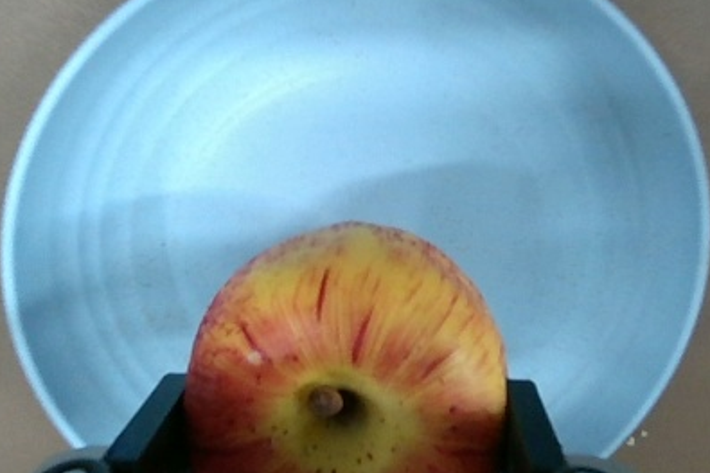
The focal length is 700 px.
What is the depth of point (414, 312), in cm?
13.1
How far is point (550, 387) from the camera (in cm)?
23.0
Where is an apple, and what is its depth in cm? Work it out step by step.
Position in the image: (344, 403)
Opposite edges: (186, 404), (504, 404)
Size in the image = 504 - 186 = 318 px
True size ≈ 6.3 cm
Depth = focal length · true size / size in the image = 700 · 6.3 / 318 = 13.9 cm
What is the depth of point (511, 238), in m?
0.219
